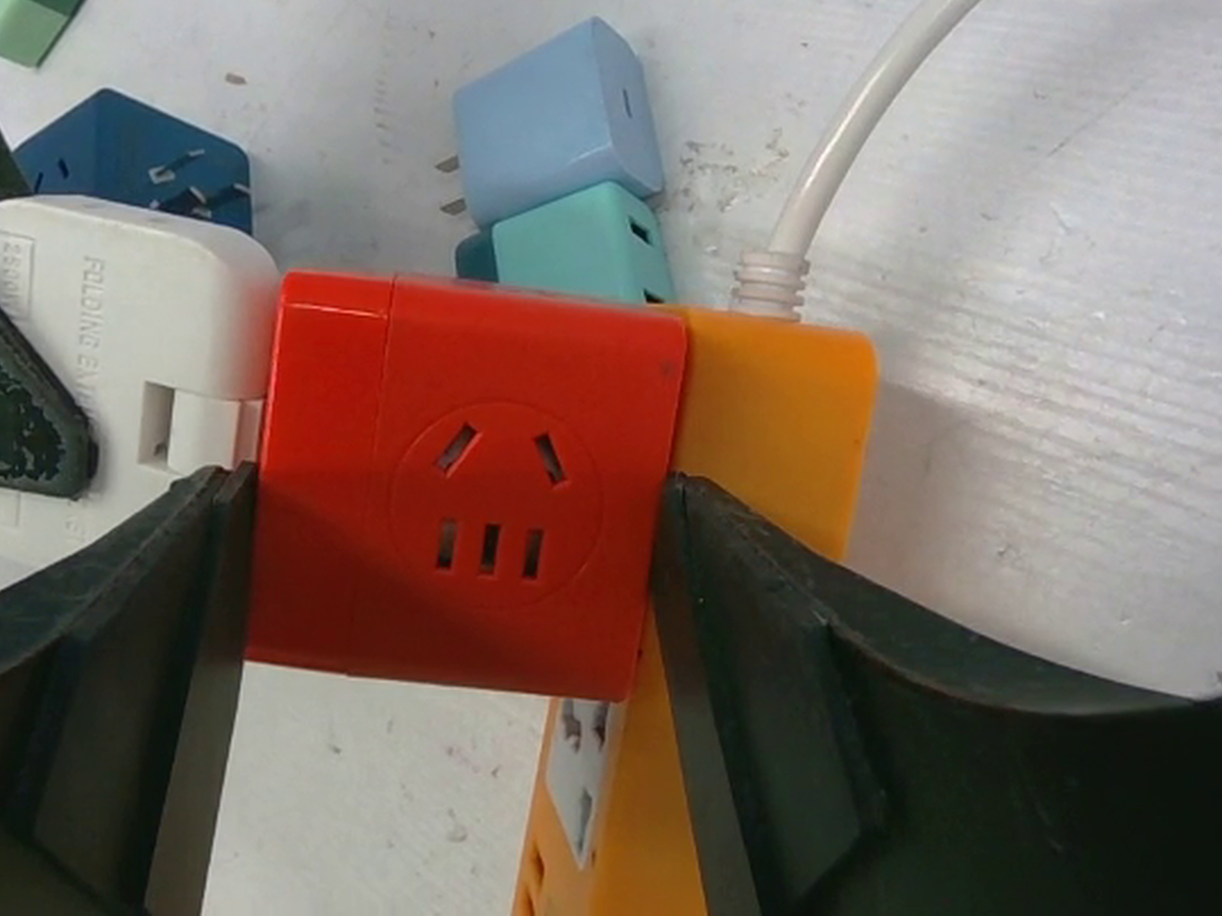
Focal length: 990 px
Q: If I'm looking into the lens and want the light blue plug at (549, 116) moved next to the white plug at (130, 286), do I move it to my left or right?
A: right
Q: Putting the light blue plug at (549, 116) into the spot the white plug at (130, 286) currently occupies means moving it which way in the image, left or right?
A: left
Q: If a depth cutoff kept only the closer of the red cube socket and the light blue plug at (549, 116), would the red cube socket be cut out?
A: no
